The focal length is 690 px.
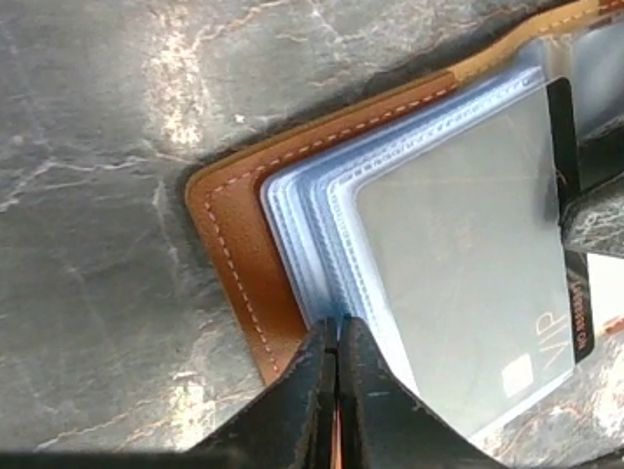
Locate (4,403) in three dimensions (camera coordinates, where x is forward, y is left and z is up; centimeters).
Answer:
(13.0, 5.7, -3.2)

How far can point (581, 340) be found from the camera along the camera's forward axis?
0.588ft

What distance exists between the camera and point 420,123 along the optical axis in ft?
0.450

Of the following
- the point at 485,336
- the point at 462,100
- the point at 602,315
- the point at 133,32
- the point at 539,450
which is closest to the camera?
the point at 133,32

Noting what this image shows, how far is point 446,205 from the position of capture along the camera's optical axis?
0.145 metres

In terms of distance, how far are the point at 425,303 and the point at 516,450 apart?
0.095 metres

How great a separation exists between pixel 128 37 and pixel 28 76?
1.7 cm

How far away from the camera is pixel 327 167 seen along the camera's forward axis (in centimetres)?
13.1

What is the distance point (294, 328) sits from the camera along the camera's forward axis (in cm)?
14.9

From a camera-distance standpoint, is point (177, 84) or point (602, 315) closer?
point (177, 84)

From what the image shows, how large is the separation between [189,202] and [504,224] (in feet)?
0.232

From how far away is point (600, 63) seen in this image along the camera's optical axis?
0.156m

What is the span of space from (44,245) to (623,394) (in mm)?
200

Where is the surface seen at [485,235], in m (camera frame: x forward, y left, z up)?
(0.152, -0.039, 0.000)

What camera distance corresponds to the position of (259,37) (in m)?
0.123

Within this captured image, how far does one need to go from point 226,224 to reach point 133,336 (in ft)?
0.096

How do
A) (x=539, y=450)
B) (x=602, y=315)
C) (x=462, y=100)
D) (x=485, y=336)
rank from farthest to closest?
1. (x=539, y=450)
2. (x=602, y=315)
3. (x=485, y=336)
4. (x=462, y=100)

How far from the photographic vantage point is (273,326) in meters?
0.147

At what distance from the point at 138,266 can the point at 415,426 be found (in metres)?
0.066

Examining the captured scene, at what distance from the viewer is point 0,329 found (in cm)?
12.4

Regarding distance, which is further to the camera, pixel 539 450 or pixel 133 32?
pixel 539 450

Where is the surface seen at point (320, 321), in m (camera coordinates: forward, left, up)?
(0.143, -0.002, -0.018)
